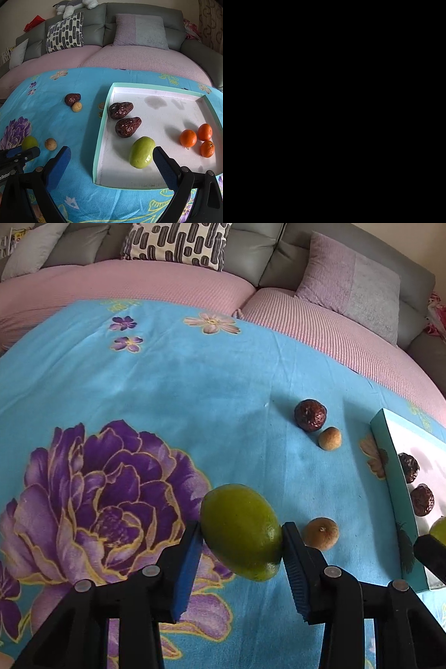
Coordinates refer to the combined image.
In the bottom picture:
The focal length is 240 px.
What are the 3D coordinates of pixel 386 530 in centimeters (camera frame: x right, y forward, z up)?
(15.6, 17.3, -7.8)

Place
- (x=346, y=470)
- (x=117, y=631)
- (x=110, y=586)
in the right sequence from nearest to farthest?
(x=110, y=586) → (x=117, y=631) → (x=346, y=470)

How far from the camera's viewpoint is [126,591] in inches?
2.45

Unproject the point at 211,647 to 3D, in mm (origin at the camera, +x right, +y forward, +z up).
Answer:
(-9, 98, -115)

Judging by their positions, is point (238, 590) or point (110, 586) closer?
point (110, 586)

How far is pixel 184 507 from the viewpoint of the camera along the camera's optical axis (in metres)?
0.15

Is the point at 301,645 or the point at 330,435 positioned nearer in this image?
the point at 301,645

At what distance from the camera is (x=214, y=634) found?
0.10 metres

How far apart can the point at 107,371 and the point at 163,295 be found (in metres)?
0.30

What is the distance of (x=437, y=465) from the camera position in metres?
0.26

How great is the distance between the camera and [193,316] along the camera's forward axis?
0.33m

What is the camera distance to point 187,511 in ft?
0.49

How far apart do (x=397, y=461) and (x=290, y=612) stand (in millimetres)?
186

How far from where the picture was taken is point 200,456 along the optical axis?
0.590 ft

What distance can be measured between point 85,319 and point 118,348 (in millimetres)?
118

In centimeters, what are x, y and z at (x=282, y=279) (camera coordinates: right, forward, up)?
(21.3, 71.5, 64.8)

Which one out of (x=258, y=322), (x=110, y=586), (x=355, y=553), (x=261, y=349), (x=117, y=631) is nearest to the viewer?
(x=110, y=586)

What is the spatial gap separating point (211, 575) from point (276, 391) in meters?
0.20

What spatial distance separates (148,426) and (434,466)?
40.5 cm

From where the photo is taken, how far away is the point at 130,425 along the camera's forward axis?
182 millimetres

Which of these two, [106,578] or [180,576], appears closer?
[180,576]

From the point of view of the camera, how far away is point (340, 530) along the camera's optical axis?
0.539 feet

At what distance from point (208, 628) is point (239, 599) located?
1.05 inches
